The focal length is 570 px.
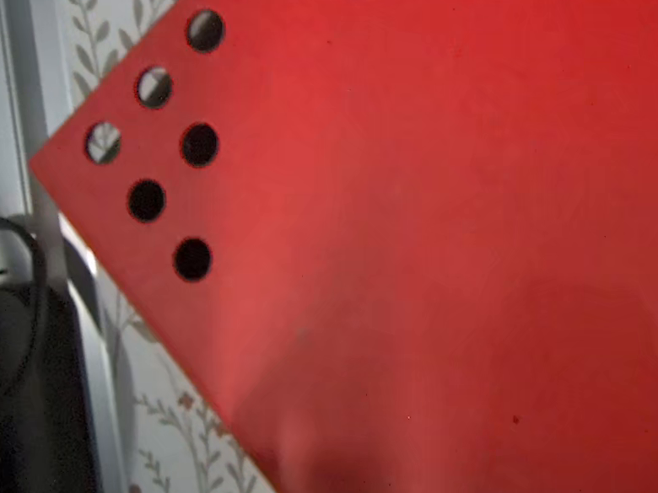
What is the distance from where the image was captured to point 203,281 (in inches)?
4.65

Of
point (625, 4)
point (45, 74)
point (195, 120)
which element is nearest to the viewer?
point (625, 4)

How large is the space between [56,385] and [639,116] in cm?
14.7

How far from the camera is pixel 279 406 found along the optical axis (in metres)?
0.114

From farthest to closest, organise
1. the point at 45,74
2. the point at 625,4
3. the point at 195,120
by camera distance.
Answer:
1. the point at 45,74
2. the point at 195,120
3. the point at 625,4

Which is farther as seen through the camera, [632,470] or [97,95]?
[97,95]

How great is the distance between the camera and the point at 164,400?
0.486 feet

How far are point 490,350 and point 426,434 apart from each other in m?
0.019

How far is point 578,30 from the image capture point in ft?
0.302

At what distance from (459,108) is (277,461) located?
71 millimetres

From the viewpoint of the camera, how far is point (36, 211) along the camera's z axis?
16.0cm

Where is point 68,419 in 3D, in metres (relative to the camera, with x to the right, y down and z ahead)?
(-0.062, 0.040, 0.161)

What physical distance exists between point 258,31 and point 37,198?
3.12 inches

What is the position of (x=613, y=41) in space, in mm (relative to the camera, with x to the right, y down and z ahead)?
(50, -34, 90)

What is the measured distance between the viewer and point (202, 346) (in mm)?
119

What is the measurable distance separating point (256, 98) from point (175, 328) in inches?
1.76

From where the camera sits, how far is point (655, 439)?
0.092 metres

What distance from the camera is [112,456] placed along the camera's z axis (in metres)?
0.155

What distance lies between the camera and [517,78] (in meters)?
0.096

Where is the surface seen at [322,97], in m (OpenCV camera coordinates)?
(0.000, -0.026, 0.108)

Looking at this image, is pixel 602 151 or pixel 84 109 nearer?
pixel 602 151

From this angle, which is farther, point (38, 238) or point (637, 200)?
point (38, 238)
